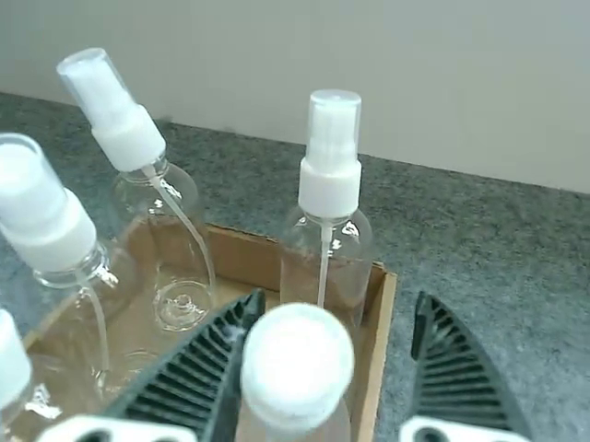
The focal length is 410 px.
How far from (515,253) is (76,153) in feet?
1.172

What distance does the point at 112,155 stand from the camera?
0.530 feet

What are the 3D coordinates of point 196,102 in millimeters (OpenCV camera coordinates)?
(-100, -109, 382)

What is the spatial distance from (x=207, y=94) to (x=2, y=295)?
0.731 feet

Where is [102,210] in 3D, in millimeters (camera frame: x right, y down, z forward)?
(-149, -8, 306)

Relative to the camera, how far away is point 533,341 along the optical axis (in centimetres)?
23.9

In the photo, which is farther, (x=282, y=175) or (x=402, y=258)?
(x=282, y=175)

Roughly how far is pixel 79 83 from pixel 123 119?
0.018m

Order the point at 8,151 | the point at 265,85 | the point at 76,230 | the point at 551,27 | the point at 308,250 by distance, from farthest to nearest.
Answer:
the point at 265,85, the point at 551,27, the point at 308,250, the point at 76,230, the point at 8,151

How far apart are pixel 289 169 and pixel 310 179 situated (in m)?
0.204

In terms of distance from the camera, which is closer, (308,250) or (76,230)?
(76,230)

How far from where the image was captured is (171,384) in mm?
88

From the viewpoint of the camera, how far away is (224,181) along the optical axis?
33.6cm

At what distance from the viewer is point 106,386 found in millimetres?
209

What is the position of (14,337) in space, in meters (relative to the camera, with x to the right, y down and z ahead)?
(-0.069, 0.027, 0.098)

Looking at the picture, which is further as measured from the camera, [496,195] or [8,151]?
[496,195]

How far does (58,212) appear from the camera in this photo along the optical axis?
119 millimetres

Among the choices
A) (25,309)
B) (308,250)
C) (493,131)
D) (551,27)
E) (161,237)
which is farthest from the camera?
(493,131)

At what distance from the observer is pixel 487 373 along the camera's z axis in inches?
3.46

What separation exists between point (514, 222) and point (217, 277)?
0.727 feet

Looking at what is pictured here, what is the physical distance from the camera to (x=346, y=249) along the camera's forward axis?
17.3 cm

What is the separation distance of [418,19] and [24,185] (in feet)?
0.893

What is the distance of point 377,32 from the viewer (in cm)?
30.4
